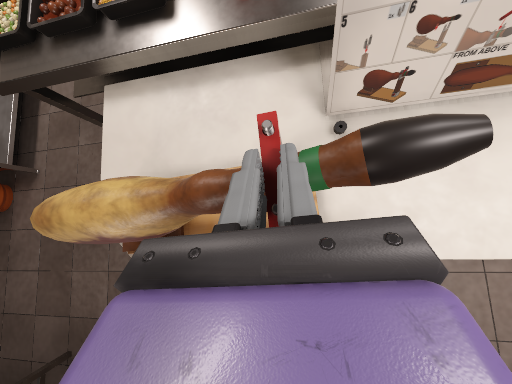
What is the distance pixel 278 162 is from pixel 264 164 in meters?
0.011

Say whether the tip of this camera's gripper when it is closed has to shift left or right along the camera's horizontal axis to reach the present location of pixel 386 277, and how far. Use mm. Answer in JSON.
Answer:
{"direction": "right", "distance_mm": 20}

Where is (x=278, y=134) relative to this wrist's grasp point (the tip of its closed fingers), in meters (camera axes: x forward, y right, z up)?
(0.002, 0.005, 0.022)

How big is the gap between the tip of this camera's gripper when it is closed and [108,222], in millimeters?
224

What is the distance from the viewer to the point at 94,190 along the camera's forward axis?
0.827 feet

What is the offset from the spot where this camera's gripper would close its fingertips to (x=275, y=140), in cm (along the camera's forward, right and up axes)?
(0.2, 0.3, 1.7)

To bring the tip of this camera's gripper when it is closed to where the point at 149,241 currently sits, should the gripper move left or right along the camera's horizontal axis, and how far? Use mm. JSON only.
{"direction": "left", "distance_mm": 53}

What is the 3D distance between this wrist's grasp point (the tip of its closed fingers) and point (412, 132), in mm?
88

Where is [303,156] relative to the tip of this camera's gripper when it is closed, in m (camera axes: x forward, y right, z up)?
(0.007, 0.025, 0.006)

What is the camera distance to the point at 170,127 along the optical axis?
1.815 ft

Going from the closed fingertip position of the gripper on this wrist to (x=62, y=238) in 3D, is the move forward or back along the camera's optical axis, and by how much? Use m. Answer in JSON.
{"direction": "forward", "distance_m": 0.134}

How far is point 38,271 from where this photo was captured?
1.582 m

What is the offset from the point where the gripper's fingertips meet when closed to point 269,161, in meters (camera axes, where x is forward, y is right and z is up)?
(0.001, -0.002, 0.001)

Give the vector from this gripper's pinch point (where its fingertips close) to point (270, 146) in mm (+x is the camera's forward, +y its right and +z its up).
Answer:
(2, -1, 13)

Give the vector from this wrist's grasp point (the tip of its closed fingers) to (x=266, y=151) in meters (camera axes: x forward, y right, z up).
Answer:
(0.003, -0.004, 0.009)

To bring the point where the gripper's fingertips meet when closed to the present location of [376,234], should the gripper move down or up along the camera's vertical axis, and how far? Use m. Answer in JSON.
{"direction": "down", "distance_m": 0.035}

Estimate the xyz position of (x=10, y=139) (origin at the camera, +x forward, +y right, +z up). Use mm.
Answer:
(1521, -1874, 401)

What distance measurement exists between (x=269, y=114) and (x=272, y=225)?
8.6 centimetres

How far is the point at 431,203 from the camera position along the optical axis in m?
0.413

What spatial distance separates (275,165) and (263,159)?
0.035 ft
